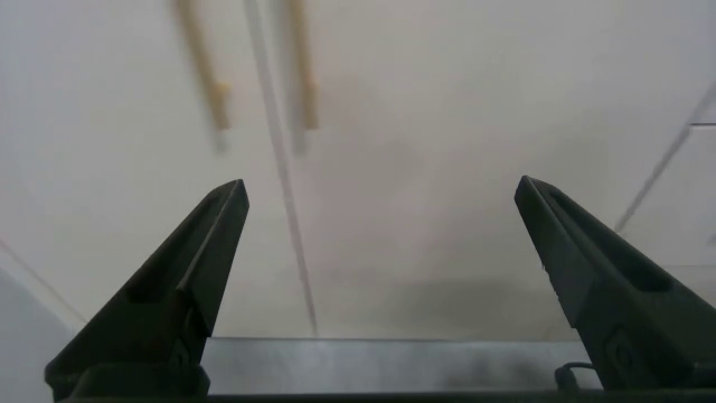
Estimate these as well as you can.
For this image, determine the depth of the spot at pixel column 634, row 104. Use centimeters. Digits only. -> 33.4
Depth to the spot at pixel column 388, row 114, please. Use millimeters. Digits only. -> 341
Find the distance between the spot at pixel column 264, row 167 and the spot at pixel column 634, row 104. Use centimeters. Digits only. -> 36.3
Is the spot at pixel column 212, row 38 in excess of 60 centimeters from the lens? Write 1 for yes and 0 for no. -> 0
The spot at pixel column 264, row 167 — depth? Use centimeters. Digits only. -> 38.4
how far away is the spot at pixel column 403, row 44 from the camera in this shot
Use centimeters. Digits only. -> 29.4
